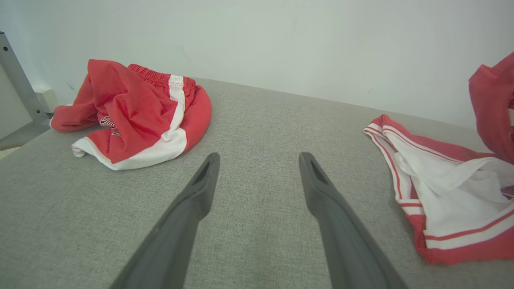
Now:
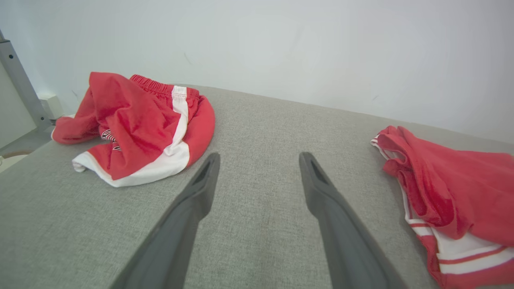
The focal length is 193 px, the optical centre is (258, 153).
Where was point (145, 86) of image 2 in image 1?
[142, 74]
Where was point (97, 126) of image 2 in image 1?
[95, 113]
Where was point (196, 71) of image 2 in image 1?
[192, 64]
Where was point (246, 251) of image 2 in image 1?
[241, 229]
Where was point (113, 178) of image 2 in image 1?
[112, 161]
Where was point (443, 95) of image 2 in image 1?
[436, 88]
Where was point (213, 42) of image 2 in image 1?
[209, 34]
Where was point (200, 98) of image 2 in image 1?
[197, 88]
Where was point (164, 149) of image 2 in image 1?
[162, 135]
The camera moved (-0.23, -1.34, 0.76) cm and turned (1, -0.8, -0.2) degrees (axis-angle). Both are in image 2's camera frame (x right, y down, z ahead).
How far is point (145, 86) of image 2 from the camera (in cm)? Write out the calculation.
In image 1: (142, 74)
Lens distortion: small
Corrected for the turn = (142, 74) rotated by (-1, 0.8, 0.2) degrees = (147, 78)
Shift in y = 78 − 86 = -8 px, too small to triangulate
Estimated depth ≈ 27.9 cm
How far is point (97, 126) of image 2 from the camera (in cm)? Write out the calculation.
In image 1: (95, 113)
Lens distortion: too large to triangulate
Estimated depth ≈ 22.6 cm
